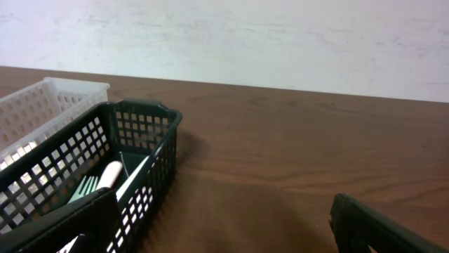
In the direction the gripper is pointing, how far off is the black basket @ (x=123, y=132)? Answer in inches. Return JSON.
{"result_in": 9.3}

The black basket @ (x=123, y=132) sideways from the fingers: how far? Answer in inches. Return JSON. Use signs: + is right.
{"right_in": -5.9}

